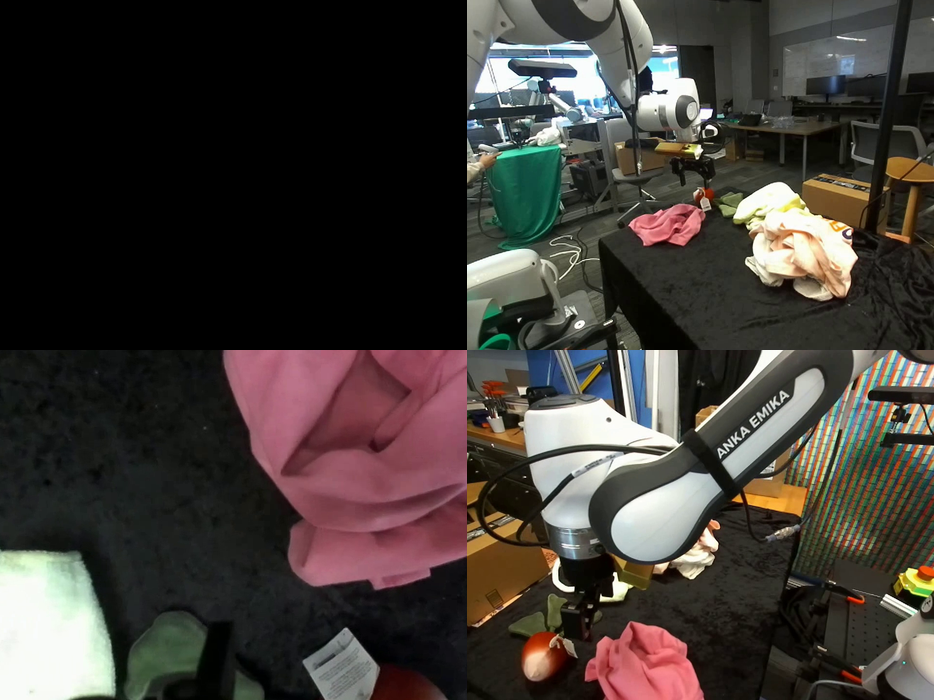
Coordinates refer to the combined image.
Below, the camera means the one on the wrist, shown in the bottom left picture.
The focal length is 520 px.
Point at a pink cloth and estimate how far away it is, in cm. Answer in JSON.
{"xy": [446, 467], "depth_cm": 19.1}
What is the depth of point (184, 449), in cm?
26.1
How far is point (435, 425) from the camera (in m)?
0.197
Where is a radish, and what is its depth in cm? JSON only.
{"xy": [417, 695], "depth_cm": 26.4}
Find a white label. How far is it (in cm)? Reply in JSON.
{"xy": [343, 668], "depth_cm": 27.8}
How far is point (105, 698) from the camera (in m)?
0.111
